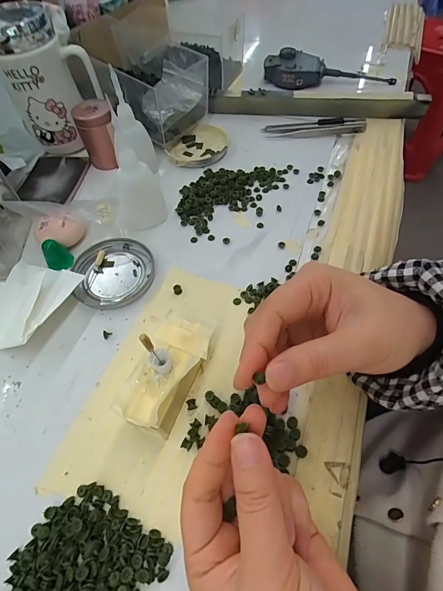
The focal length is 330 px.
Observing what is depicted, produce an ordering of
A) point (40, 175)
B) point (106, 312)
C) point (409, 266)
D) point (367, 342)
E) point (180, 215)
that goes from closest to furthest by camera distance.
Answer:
point (367, 342) < point (409, 266) < point (106, 312) < point (180, 215) < point (40, 175)

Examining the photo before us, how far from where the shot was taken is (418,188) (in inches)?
58.86

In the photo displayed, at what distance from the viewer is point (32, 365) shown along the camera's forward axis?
0.276m

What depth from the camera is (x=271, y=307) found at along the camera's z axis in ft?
0.582

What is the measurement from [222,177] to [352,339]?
271mm

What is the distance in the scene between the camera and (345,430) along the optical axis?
0.783 feet

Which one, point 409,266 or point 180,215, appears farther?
point 180,215

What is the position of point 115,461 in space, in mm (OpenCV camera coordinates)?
(-74, 116, 233)

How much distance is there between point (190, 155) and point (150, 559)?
0.402m

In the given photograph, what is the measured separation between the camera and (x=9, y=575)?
7.80 inches

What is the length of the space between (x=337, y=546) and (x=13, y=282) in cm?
33.4

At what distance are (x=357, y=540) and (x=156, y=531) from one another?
158mm

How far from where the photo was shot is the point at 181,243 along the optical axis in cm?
34.2

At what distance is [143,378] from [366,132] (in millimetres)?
402

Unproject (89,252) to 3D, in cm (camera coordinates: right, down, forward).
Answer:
(-13.2, -4.3, 33.4)

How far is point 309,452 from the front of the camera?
8.95 inches

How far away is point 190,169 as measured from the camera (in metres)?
0.404

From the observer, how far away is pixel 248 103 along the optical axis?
45.2cm

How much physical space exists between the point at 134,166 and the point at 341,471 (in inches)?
11.81

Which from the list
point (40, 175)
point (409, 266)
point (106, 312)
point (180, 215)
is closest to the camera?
point (409, 266)

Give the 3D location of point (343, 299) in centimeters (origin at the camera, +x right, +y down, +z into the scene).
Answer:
(6.9, 0.2, 18.7)

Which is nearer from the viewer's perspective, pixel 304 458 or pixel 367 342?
pixel 367 342
